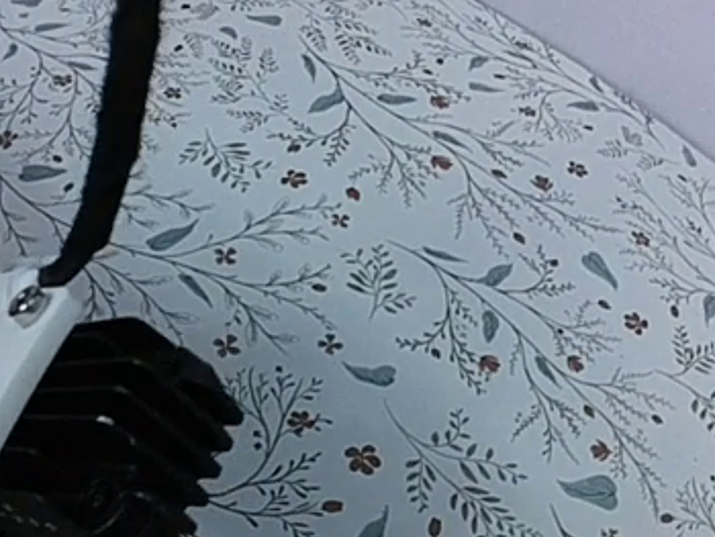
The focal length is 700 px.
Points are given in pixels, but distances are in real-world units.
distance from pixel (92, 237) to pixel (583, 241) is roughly 0.400 meters
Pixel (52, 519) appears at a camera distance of 0.096 meters.
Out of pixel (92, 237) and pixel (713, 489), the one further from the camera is pixel (713, 489).
